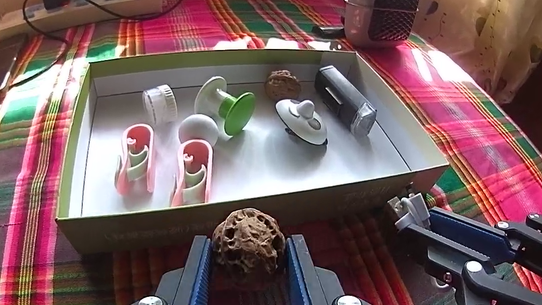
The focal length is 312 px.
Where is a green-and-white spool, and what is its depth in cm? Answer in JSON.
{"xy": [230, 105], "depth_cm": 20.9}
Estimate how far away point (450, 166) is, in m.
0.235
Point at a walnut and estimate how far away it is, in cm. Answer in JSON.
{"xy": [283, 84], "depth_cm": 24.2}
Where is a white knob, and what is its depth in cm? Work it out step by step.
Position in the image: (303, 121)
Opposite edges: (290, 99), (317, 146)
Apparent size = sqrt((317 - 290)**2 + (146 - 99)**2) = 54 px
Real size ~ 4.0 cm
Distance = focal length * real size / apparent size = 312 * 4.0 / 54 = 23.1 cm
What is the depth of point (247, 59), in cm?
25.2
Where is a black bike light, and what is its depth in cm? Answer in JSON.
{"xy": [343, 100], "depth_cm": 23.5}
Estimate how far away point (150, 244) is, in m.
0.155
